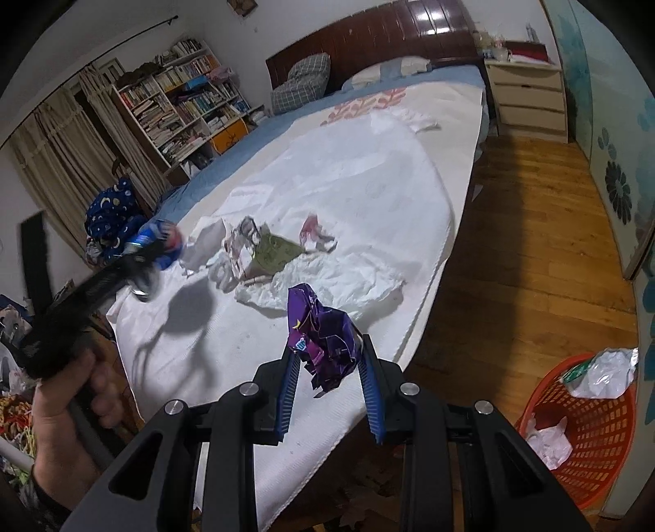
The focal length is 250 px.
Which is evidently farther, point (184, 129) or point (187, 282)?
point (184, 129)

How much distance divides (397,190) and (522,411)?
0.568m

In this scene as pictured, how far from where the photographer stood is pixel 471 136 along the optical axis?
340 mm

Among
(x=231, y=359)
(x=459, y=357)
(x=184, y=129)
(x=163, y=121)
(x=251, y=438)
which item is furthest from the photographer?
(x=184, y=129)

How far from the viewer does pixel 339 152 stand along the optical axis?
0.483 metres

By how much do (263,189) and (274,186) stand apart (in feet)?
0.107

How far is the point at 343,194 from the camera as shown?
0.969 feet

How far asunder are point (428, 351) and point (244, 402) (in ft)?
2.089

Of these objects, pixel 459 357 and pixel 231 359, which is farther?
pixel 459 357

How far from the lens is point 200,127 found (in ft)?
6.232

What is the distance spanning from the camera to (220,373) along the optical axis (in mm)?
182

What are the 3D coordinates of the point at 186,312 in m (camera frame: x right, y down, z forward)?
(-0.160, 0.035, 0.253)

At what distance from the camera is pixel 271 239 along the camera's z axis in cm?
25.2

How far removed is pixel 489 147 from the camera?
1.029 m

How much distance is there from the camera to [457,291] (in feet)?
2.224

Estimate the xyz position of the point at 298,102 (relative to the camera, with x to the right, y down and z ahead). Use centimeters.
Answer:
(-20.3, -127.8, 146.2)

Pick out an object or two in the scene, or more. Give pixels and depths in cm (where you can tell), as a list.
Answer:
- green wrapper (274, 250): 24.3 cm
- bookshelf (180, 107): 166.1 cm
- orange basket (598, 463)
- pink scrap (313, 231): 25.1 cm
- crumpled purple wrapper (324, 340): 10.5 cm
- nightstand (532, 98)

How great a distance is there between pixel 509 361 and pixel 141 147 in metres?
2.892
